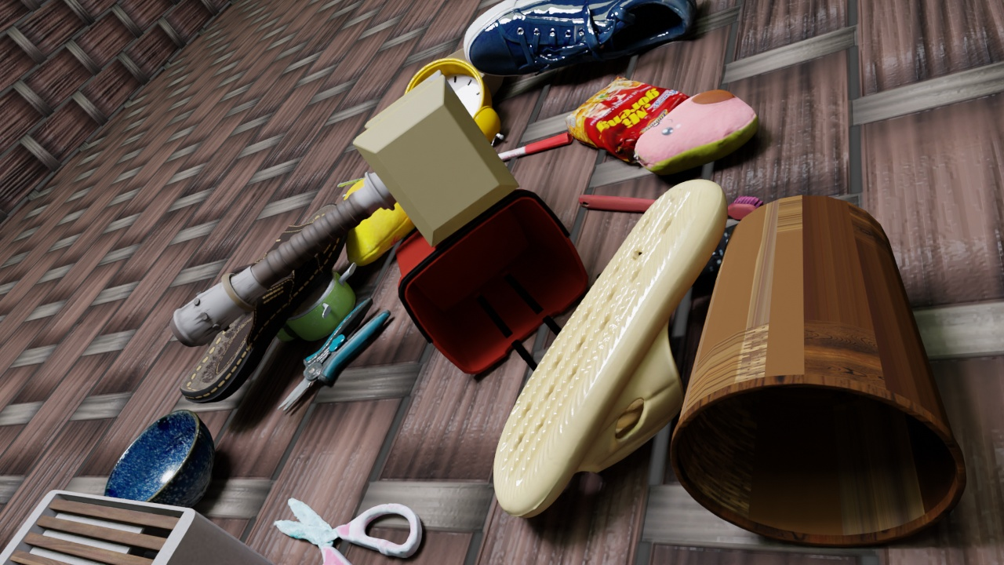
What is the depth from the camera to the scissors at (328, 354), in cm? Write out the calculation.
Edges: (386, 310), (287, 411)
Actual span parallel to the image plane ~ 14.8 cm
Span in the image = sqrt((386 - 287)**2 + (411 - 310)**2) = 141 px
Focal length ~ 720 px
Distance = focal length * actual span / span in the image = 720 * 14.8 / 141 = 75.6 cm
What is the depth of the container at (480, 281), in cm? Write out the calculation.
Edges: (414, 324), (579, 255)
Actual span parallel to the image plane ~ 15.0 cm
Span in the image = sqrt((579 - 414)**2 + (324 - 255)**2) = 179 px
Distance = focal length * actual span / span in the image = 720 * 15.0 / 179 = 60.3 cm
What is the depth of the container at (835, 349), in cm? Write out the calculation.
Edges: (818, 196), (818, 546)
Actual span parallel to the image plane ~ 20.0 cm
Span in the image = 546 - 196 = 350 px
Distance = focal length * actual span / span in the image = 720 * 20.0 / 350 = 41.1 cm
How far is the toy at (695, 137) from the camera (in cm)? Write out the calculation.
Edges: (643, 166), (747, 103)
Actual span parallel to the image plane ~ 11.3 cm
Span in the image = sqrt((747 - 643)**2 + (166 - 103)**2) = 122 px
Distance = focal length * actual span / span in the image = 720 * 11.3 / 122 = 66.7 cm
